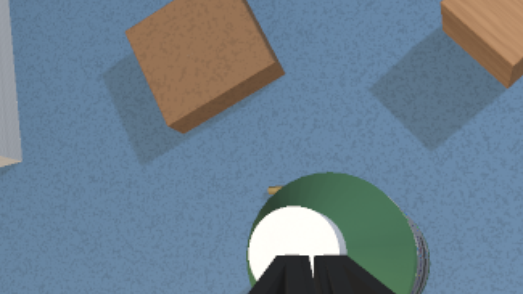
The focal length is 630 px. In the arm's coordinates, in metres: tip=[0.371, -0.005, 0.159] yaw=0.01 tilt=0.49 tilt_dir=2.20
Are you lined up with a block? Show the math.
Block: pixel (501, 21)
Where the gripper would land: (376, 269)
Offset right in the image ≈ 0.056 m
Offset up in the image ≈ 0.125 m
Image right, in the arm's axes = (cos(yaw), sin(yaw)) = (cos(0.01), sin(0.01)) = (1.000, 0.010)
Image up, in the arm's axes = (-sin(yaw), cos(yaw)) = (-0.010, 1.000)
Move = offset right × image right + offset up × image up = 0.056 × (1.000, 0.010) + 0.125 × (-0.010, 1.000) = (0.055, 0.126) m
New position = tip + move = (0.371, -0.005) + (0.055, 0.126) = (0.426, 0.121) m
Length of the move = √(0.055² + 0.126²) = 0.137 m
Lined up (within 0.02 m)? 0.137 ≥ 0.02, so no
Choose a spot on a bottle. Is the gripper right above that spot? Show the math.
Bottle: pixel (359, 227)
Where the gripper would land: (376, 269)
Offset right in the image ≈ -0.005 m
Offset up in the image ≈ 0.015 m
Image right, in the arm's axes = (cos(yaw), sin(yaw)) = (cos(0.01), sin(0.01)) = (1.000, 0.010)
Image up, in the arm's axes = (-sin(yaw), cos(yaw)) = (-0.010, 1.000)
Move = offset right × image right + offset up × image up = -0.005 × (1.000, 0.010) + 0.015 × (-0.010, 1.000) = (-0.005, 0.015) m
New position = tip + move = (0.371, -0.005) + (-0.005, 0.015) = (0.366, 0.010) m
Length of the move = √((-0.005)² + 0.015²) = 0.016 m
Lined up (within 0.02 m)? 0.016 < 0.02, so yes
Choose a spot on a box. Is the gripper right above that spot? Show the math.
Box: pixel (203, 52)
Where the gripper would land: (376, 269)
Offset right in the image ≈ -0.117 m
Offset up in the image ≈ 0.134 m
Image right, in the arm's axes = (cos(yaw), sin(yaw)) = (cos(0.01), sin(0.01)) = (1.000, 0.010)
Image up, in the arm's axes = (-sin(yaw), cos(yaw)) = (-0.010, 1.000)
Move = offset right × image right + offset up × image up = -0.117 × (1.000, 0.010) + 0.134 × (-0.010, 1.000) = (-0.118, 0.133) m
New position = tip + move = (0.371, -0.005) + (-0.118, 0.133) = (0.253, 0.128) m
Length of the move = √((-0.118)² + 0.133²) = 0.178 m
Lined up (within 0.02 m)? 0.178 ≥ 0.02, so no
